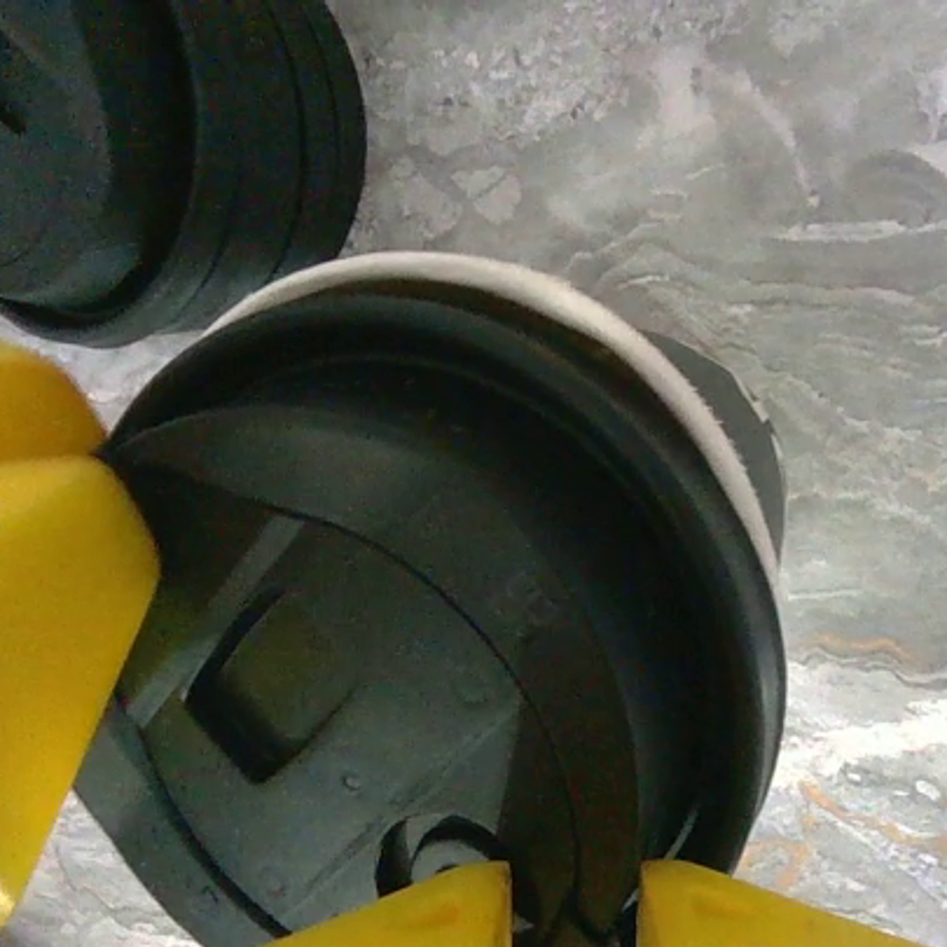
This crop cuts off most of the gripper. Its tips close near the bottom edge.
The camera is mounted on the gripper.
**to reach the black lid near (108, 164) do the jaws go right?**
No

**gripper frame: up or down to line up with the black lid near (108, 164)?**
Up

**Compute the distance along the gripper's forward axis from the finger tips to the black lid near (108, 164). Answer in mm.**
112 millimeters

